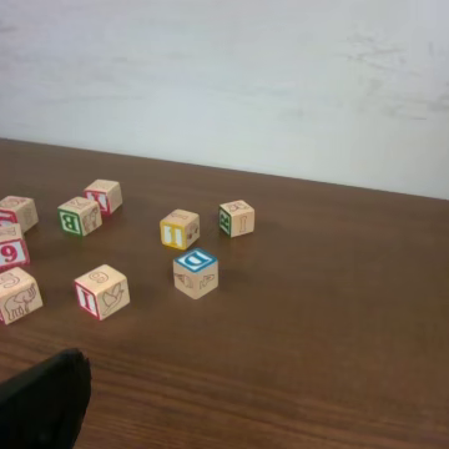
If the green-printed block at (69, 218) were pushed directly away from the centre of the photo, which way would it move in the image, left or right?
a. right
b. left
b
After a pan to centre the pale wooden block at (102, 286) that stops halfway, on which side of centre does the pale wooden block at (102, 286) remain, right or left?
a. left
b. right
a
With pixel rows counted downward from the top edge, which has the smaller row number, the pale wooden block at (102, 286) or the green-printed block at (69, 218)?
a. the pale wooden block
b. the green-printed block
b
